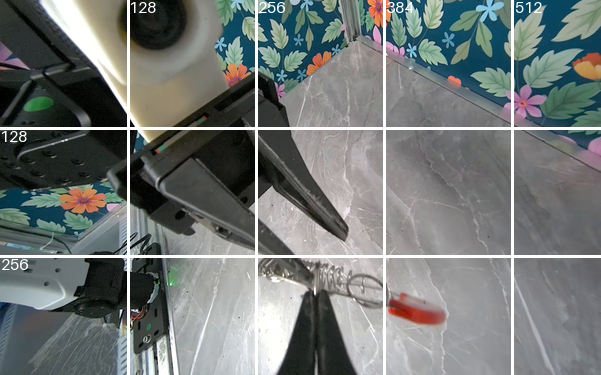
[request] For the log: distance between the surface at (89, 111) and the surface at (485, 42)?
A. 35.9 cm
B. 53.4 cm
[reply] B. 53.4 cm
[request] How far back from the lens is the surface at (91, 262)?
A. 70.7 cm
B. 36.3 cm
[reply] B. 36.3 cm
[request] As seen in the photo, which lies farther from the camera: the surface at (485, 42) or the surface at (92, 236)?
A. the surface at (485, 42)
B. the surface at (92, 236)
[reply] B. the surface at (92, 236)
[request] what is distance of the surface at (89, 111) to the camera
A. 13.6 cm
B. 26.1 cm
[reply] A. 13.6 cm
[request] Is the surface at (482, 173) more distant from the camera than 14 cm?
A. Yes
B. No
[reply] A. Yes
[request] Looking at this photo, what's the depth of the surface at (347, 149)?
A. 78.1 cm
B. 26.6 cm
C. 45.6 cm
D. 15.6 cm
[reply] C. 45.6 cm
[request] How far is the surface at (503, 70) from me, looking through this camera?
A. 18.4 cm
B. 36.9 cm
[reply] B. 36.9 cm
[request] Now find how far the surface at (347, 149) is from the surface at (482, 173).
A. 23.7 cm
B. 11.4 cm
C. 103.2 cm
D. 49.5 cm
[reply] A. 23.7 cm
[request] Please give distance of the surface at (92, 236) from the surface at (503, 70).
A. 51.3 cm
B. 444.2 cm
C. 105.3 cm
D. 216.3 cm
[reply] C. 105.3 cm
